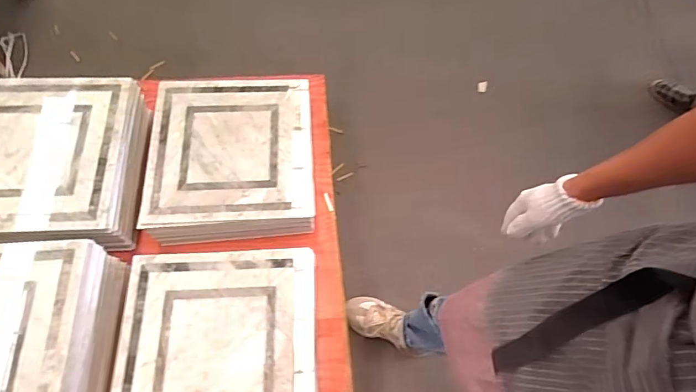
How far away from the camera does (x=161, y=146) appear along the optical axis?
108.6cm

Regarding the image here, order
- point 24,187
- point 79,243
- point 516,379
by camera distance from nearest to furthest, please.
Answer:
1. point 516,379
2. point 79,243
3. point 24,187

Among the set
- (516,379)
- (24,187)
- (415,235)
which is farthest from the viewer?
(415,235)

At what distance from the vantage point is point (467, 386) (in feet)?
2.312

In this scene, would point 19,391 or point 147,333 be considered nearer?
point 19,391

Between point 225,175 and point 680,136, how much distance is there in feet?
2.953

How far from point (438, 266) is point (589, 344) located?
805 millimetres

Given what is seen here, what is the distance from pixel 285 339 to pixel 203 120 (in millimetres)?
585

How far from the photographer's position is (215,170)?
1.061 meters

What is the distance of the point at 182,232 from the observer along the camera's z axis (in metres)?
1.038

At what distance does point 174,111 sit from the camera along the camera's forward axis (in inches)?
43.64

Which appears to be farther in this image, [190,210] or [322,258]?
[322,258]

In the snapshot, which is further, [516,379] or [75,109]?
[75,109]

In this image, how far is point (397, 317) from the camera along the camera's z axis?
1.111m

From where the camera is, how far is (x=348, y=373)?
1.059 m

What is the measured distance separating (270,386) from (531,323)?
1.851 feet

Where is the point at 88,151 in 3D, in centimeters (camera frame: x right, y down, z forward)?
(-62.4, -10.9, 102.8)

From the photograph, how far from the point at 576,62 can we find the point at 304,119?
1.448m

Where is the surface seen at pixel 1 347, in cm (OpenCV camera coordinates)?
(-64.5, 28.1, 81.8)

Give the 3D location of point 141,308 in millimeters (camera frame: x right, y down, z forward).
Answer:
(-447, 241, 941)

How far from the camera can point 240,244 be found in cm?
115.1

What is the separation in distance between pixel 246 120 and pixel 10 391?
0.715 meters

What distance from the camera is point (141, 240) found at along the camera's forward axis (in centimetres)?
110.5
